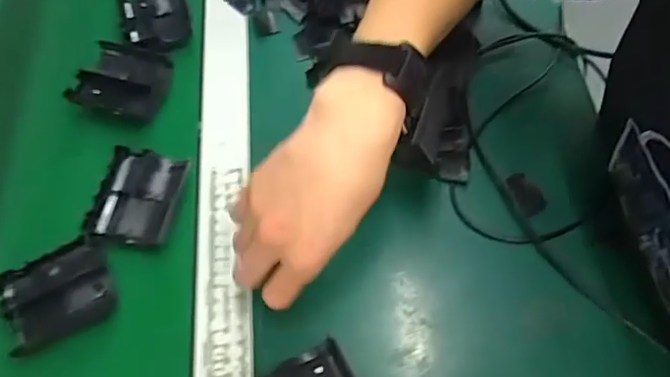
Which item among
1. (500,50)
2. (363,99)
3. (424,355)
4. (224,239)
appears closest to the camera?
(363,99)

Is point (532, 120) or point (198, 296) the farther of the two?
point (532, 120)

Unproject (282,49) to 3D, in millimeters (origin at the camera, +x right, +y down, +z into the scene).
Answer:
(-51, -135, 536)

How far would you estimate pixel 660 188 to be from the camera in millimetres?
300

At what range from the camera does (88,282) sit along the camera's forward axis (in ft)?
1.363

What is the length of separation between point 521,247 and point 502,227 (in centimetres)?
2.1

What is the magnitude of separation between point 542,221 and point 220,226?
254mm

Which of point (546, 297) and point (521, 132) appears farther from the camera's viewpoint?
point (521, 132)

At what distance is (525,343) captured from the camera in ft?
1.277

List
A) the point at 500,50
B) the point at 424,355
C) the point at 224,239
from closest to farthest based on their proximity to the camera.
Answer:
the point at 424,355 → the point at 224,239 → the point at 500,50

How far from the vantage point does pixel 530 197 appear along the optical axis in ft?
1.413

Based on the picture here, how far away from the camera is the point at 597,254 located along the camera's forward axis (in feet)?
1.315

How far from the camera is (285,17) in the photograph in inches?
21.39

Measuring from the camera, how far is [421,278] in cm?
41.1

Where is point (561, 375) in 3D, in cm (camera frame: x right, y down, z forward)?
(15.5, 12.8, 37.6)

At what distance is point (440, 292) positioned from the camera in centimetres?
40.8

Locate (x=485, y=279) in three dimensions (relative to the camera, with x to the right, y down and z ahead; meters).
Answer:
(0.113, 0.068, 0.411)

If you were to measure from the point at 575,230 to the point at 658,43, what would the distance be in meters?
0.167

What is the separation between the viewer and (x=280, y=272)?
0.356 metres

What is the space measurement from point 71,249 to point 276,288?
175 mm

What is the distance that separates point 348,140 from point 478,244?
0.503 ft

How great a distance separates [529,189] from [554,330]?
0.356ft

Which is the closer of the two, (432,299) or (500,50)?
(432,299)
